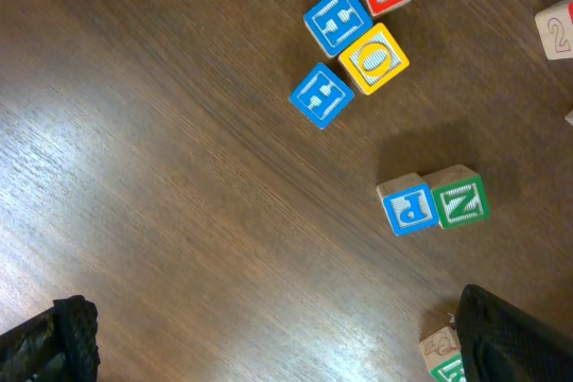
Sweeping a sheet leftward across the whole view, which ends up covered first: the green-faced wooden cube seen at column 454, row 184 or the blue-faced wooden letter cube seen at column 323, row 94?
the green-faced wooden cube
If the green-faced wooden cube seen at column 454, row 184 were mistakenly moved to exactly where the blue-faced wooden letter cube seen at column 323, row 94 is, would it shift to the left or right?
left
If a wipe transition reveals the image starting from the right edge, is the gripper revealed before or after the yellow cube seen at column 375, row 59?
after
